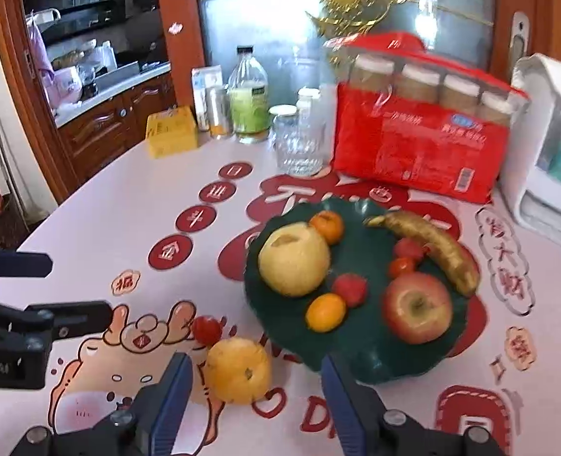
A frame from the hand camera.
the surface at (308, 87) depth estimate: 22.6 in.
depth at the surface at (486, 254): 13.9 in.
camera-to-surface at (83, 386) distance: 8.4 in.
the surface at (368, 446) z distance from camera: 2.5 in.
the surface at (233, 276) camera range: 12.7 in.
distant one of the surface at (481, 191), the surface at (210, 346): The surface at (481, 191).
